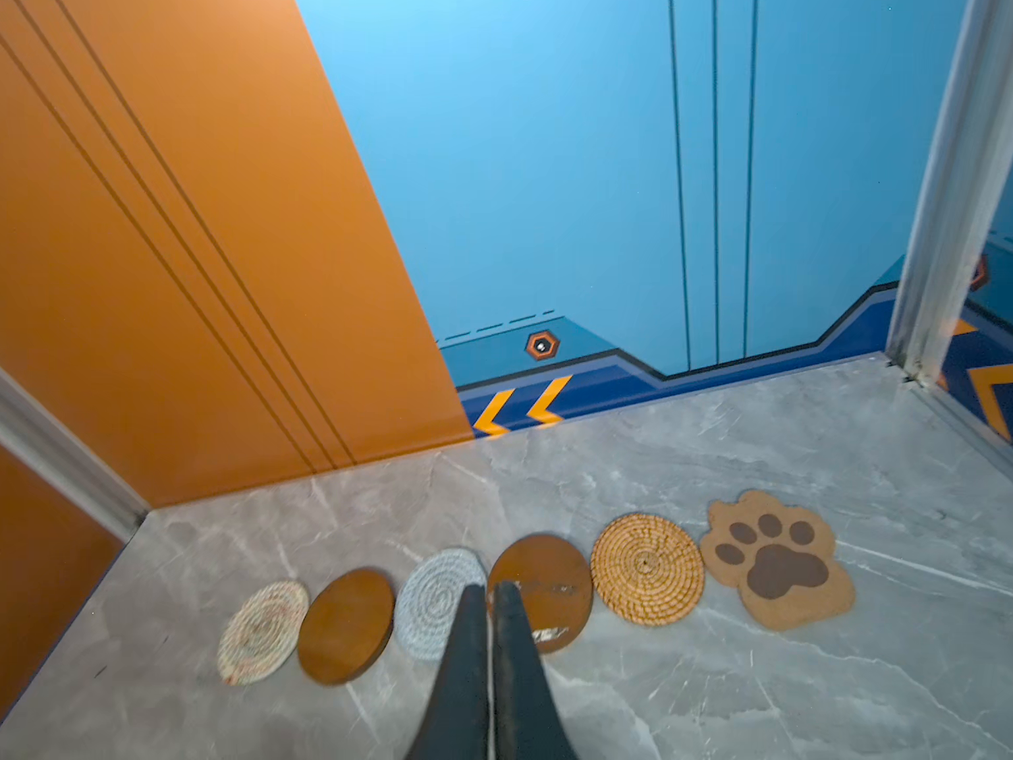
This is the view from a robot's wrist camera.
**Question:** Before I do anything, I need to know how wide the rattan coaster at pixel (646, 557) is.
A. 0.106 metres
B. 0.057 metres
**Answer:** A.

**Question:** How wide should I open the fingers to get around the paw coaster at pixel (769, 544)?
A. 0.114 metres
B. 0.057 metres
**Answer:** A.

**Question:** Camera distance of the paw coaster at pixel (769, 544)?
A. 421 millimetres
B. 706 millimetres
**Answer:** A.

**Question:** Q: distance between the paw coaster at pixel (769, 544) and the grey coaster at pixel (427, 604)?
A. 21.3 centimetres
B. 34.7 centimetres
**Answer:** B.

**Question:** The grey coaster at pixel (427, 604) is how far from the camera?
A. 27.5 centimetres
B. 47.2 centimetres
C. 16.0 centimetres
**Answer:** B.

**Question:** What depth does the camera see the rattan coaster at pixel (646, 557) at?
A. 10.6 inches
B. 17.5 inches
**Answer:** B.

